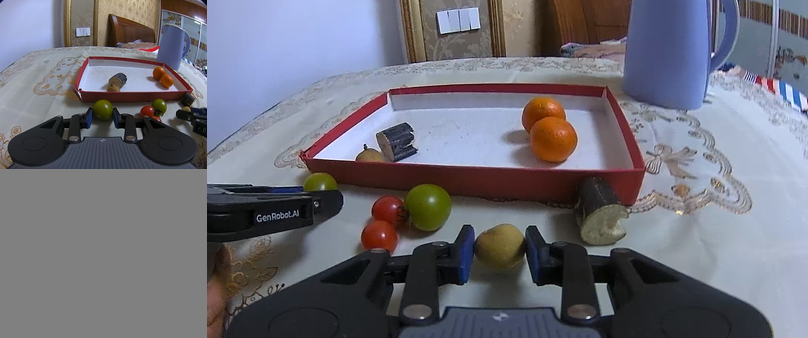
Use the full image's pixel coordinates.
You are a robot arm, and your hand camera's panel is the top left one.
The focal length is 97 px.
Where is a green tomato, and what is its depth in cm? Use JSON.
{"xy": [103, 109], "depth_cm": 13.9}
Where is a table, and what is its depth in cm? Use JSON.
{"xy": [39, 73], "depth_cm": 29.8}
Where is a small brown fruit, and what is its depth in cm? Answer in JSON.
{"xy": [113, 88], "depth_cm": 20.0}
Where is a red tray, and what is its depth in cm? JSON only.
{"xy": [136, 95], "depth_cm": 18.3}
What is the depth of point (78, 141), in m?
0.058
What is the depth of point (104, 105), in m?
0.142
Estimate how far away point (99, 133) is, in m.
0.141
